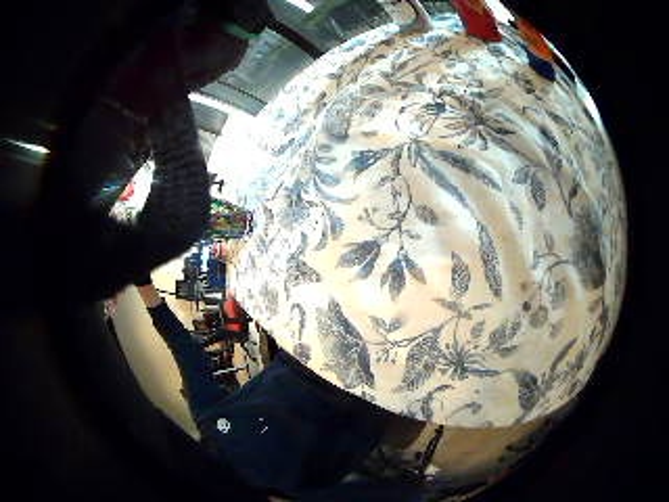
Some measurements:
The spot at (268,312) and the spot at (343,174) differ in depth, and the closer of them is the spot at (343,174).
From the viewpoint of this photo, the spot at (285,222) is 227 millimetres away.
Looking through the camera, the spot at (460,141) is about 100 millimetres away.
